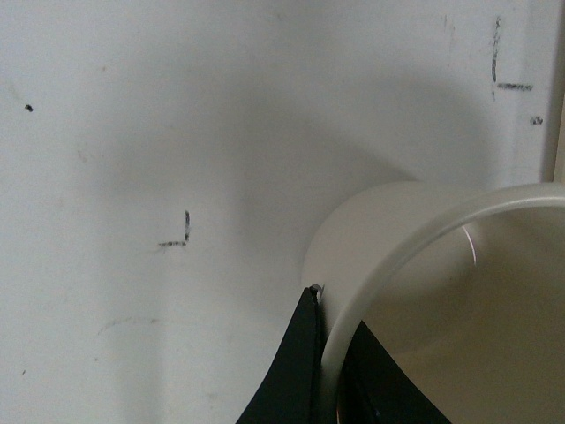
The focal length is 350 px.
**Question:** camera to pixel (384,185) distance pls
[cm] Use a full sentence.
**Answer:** Looking through the camera, pixel (384,185) is about 15.5 cm away.

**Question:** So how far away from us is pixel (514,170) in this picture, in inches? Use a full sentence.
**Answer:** The range from the camera to pixel (514,170) is 6.3 in.

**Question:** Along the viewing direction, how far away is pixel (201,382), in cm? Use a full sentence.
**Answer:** Seen from the camera, pixel (201,382) lies at a depth of 15.8 cm.

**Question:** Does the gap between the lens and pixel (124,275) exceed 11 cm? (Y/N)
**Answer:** Y

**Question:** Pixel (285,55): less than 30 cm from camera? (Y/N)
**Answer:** Y

